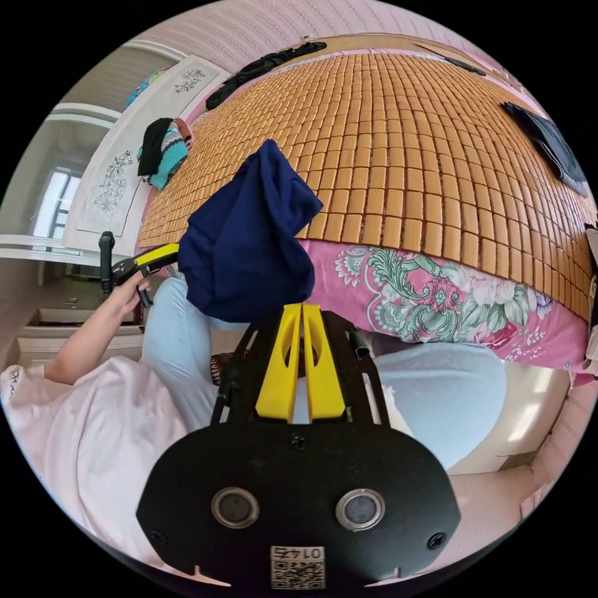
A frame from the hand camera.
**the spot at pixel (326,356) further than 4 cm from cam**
Yes.

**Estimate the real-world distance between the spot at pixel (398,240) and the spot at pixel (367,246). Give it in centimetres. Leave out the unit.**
3.5

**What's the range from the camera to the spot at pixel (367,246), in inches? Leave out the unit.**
6.9

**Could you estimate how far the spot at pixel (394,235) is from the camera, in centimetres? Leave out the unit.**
16.0

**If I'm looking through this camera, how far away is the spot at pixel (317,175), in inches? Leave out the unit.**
8.0

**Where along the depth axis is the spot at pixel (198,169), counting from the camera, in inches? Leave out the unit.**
14.8

